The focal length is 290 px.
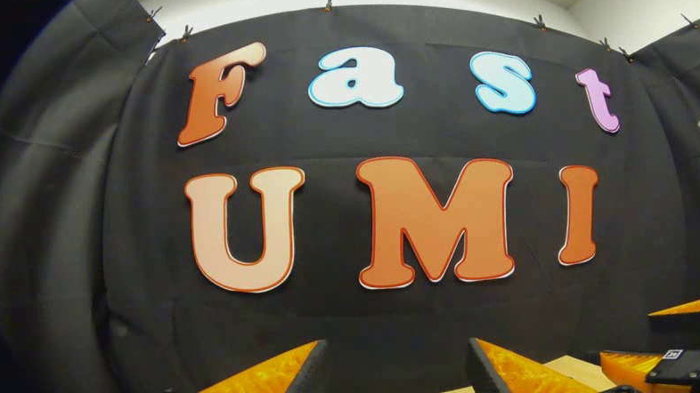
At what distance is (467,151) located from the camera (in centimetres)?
61.6

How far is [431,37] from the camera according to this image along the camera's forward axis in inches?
26.65

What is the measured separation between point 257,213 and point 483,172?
528mm

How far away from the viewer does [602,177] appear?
0.573 meters

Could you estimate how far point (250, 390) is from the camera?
83 mm

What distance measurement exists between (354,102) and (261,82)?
0.904 ft

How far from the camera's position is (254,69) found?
0.712 meters

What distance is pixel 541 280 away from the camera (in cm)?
55.1

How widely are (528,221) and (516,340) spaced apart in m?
0.357

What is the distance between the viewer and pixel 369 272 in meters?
0.584

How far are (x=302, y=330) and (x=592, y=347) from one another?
87.3 centimetres

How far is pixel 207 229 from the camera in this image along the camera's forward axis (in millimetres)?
638

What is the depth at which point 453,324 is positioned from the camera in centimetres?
56.0

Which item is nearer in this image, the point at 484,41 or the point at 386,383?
the point at 386,383

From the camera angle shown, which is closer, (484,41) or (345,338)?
(345,338)

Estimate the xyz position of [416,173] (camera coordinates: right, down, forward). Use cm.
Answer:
(14.4, -5.8, 61.0)

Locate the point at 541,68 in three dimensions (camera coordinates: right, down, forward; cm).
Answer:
(54.9, -46.5, 63.7)

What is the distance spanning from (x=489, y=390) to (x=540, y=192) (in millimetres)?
656

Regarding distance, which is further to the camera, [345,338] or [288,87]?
[288,87]

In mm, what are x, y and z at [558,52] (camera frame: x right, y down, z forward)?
(650, -579, 641)

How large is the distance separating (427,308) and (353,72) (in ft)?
2.223
